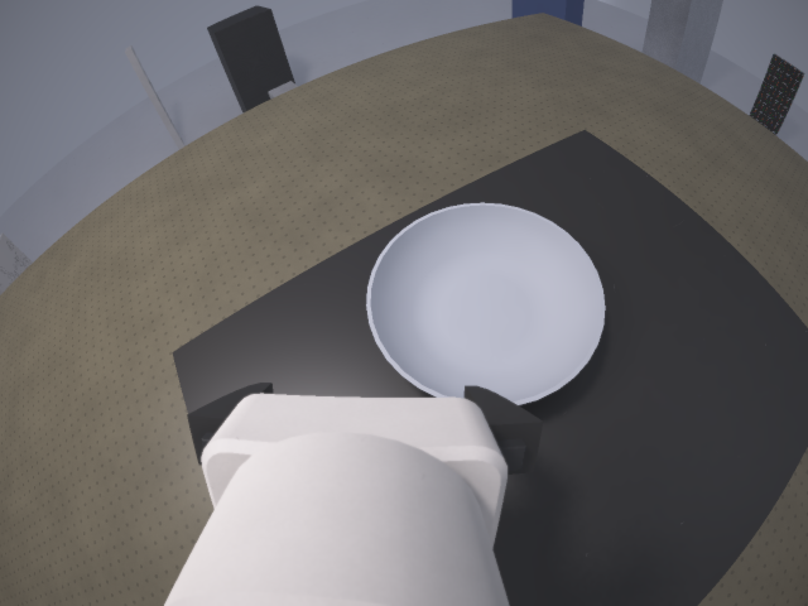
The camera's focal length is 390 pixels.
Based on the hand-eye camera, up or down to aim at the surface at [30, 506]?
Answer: down
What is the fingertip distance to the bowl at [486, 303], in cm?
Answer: 15.3
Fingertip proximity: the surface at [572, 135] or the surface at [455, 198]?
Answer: surface at [455, 198]
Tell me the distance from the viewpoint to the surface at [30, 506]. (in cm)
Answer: 23.7
